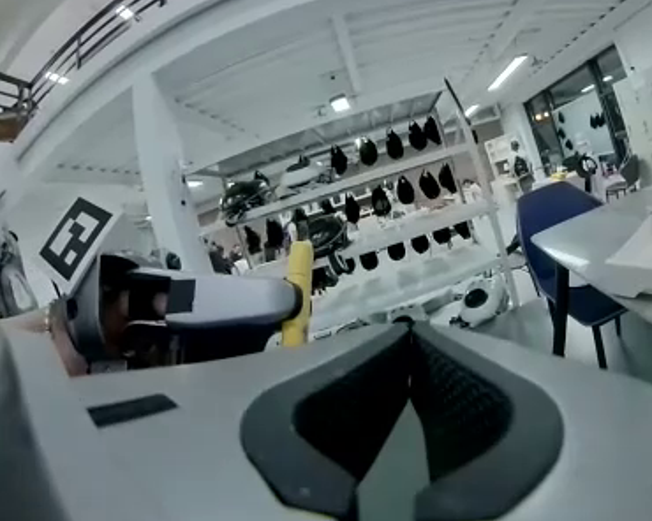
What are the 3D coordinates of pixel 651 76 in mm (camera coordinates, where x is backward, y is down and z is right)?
(-964, -1863, 3488)

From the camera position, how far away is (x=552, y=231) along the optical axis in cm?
64.0

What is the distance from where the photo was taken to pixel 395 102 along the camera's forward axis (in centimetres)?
143.8

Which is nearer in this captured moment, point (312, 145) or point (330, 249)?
point (330, 249)

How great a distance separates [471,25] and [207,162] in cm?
307.2

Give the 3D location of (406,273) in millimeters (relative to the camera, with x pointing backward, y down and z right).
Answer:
(-2044, 119, 614)

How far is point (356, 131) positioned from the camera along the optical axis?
6.600ft

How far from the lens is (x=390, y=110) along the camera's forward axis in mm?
1588

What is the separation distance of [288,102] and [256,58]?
3.887 feet

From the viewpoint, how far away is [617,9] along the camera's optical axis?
0.95 metres

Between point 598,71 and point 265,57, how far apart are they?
4910 millimetres

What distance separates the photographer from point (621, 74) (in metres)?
1.56

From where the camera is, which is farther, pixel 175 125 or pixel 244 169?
pixel 244 169

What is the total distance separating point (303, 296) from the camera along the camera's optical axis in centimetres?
19.6

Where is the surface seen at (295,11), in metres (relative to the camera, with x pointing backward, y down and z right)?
(-1.334, -1.600, -0.339)

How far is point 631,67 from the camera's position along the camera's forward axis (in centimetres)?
127.3

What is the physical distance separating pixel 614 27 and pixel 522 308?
411.0cm

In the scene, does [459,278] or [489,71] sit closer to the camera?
[459,278]

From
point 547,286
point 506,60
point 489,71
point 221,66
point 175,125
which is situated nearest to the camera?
point 547,286

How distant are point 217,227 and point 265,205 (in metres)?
0.36

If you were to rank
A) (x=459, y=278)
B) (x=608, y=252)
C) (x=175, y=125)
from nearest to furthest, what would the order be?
(x=608, y=252) → (x=459, y=278) → (x=175, y=125)

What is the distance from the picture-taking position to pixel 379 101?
4.697 feet

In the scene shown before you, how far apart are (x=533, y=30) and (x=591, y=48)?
3.975ft
